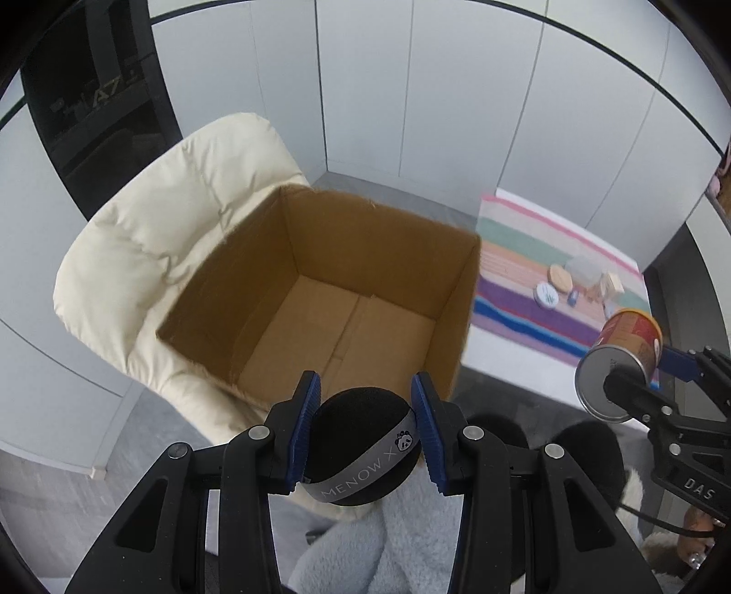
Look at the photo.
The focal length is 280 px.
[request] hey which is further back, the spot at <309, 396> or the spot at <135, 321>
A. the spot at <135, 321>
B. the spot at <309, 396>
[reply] A
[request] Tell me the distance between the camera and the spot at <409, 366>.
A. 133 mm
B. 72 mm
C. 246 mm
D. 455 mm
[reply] D
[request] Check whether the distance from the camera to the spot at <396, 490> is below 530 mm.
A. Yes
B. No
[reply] A
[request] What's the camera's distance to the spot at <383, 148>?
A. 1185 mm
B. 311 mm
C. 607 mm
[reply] A
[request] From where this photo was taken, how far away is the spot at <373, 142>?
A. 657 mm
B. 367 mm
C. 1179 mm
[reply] C
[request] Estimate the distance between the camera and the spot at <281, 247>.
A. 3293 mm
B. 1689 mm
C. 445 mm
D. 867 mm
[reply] C
